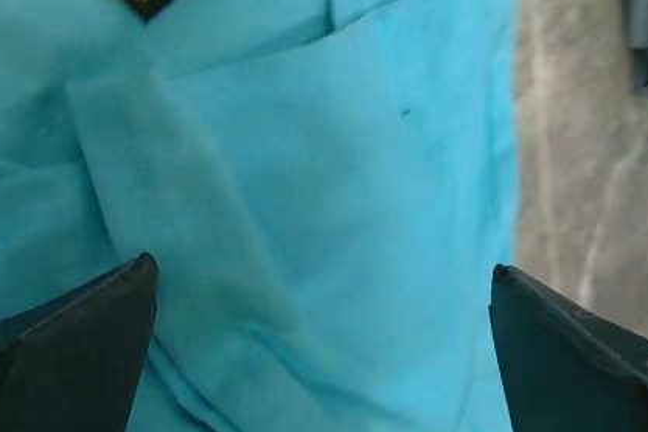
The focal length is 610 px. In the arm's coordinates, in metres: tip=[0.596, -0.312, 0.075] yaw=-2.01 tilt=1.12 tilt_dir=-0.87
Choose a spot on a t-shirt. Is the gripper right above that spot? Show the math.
T-shirt: pixel (297, 137)
Going straight down, the gripper lands at: (253, 271)
Error right in the picture ≈ 0.020 m
Error up in the picture ≈ 0.042 m
Picture right, in the arm's axes = (cos(yaw), sin(yaw)) = (cos(-2.01), sin(-2.01)) = (-0.425, -0.905)
Picture up, in the arm's axes = (-sin(yaw), cos(yaw)) = (0.905, -0.425)
Move = error right × picture right + error up × picture up = 0.020 × (-0.425, -0.905) + 0.042 × (0.905, -0.425) = (0.030, -0.036) m
Goal = tip + move = (0.596, -0.312) + (0.030, -0.036) = (0.626, -0.348) m
Length of the move = √(0.030² + (-0.036)²) = 0.047 m
Lined up (within 0.02 m)? 0.047 ≥ 0.02, so no
